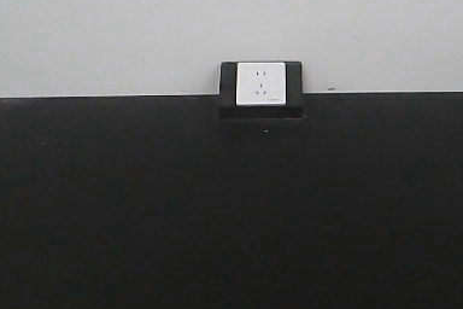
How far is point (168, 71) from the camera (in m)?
1.080
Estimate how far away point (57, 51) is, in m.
1.072
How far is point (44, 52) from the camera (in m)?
1.069
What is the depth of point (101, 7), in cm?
103.2
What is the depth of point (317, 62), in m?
1.090
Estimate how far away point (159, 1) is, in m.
1.026
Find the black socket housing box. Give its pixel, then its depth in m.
(264, 89), 1.037 m
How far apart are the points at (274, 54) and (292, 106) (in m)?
0.112
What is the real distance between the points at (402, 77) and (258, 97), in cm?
27.5
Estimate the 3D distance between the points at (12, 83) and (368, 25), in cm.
66.0
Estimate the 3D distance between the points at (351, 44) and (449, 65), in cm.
18.8
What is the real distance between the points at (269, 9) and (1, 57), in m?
0.492
